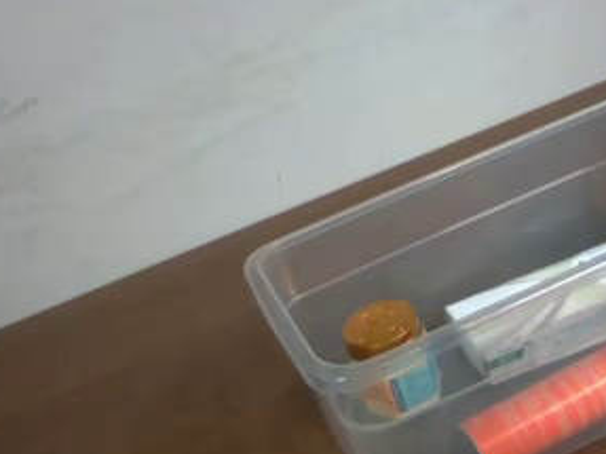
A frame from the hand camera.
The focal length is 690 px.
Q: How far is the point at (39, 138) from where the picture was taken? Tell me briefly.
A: 57.8 cm or so.
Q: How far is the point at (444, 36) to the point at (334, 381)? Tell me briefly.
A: Roughly 47.4 cm in a straight line.
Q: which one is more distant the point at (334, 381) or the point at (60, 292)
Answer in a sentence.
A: The farther one is the point at (60, 292).
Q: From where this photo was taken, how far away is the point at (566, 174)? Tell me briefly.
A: Maybe 39.4 cm.
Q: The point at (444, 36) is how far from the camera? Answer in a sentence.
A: I'd estimate 64.5 cm.
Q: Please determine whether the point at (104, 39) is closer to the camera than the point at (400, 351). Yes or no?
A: No
